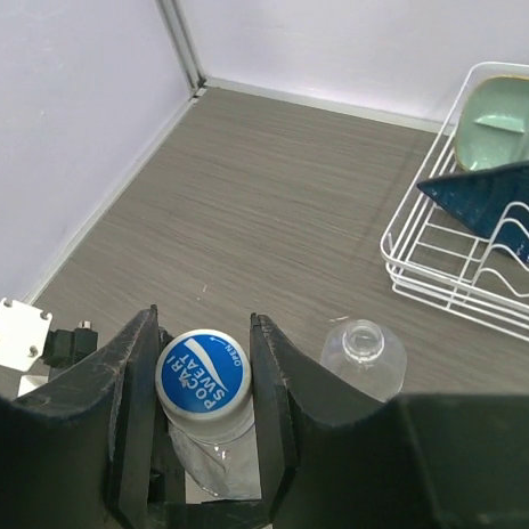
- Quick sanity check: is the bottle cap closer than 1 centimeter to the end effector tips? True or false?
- False.
